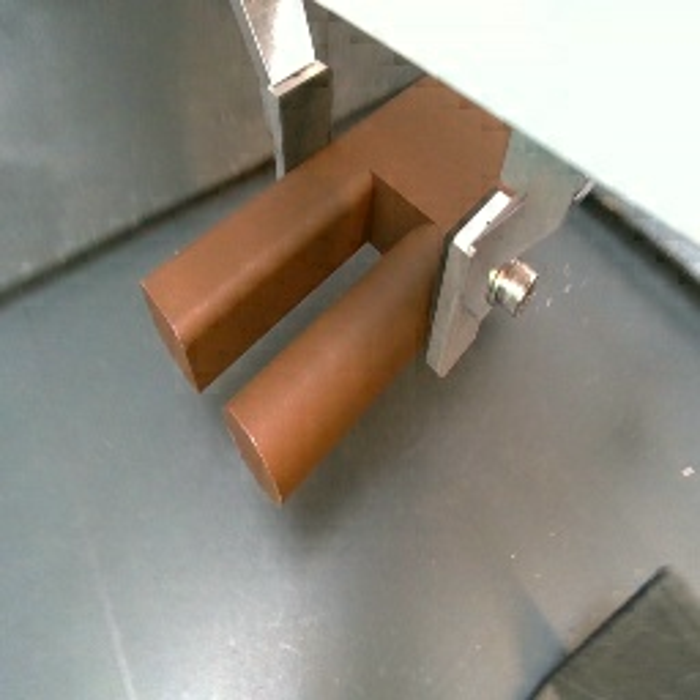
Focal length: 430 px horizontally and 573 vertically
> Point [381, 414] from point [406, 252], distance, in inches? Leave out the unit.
2.0
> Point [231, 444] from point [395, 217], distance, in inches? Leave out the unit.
3.5
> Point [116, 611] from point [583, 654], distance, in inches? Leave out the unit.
5.5
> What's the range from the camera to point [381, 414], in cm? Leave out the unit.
16.8
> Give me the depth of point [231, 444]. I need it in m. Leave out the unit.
0.161
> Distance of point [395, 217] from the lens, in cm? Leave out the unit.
16.1
